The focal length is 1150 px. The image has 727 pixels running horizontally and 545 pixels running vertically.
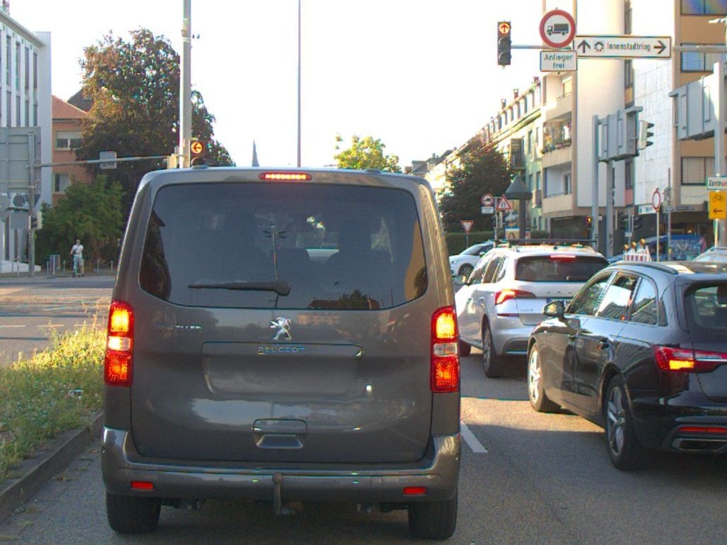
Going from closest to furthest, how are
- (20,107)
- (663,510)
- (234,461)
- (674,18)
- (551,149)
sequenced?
1. (234,461)
2. (663,510)
3. (674,18)
4. (551,149)
5. (20,107)

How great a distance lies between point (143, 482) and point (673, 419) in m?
3.66

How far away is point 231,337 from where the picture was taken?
5.52 metres

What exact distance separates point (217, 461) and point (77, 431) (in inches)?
132

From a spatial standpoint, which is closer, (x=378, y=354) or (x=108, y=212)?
(x=378, y=354)

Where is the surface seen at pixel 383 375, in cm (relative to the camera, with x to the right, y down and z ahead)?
(9, 47, 557)

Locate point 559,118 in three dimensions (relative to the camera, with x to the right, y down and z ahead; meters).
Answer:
(12.35, -9.28, 72.51)

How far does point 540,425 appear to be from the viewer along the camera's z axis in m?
10.1

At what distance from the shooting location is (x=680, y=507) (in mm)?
7005

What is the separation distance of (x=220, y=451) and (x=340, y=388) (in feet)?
2.13

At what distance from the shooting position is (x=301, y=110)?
55.9 metres

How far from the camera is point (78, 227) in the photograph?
77.2 metres

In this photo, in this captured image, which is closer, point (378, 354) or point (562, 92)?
point (378, 354)

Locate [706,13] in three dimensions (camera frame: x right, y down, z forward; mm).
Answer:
(17895, -12930, 60097)

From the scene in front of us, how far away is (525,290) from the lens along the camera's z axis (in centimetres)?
1328

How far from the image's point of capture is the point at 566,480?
7.79m

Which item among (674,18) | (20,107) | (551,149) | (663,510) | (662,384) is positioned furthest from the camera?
(20,107)

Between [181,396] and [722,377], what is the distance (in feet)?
12.0

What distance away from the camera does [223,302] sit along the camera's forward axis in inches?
220

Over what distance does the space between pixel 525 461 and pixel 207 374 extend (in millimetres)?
3536

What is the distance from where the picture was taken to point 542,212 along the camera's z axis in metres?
74.1

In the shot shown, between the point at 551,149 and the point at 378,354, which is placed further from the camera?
the point at 551,149

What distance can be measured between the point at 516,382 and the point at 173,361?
819 centimetres
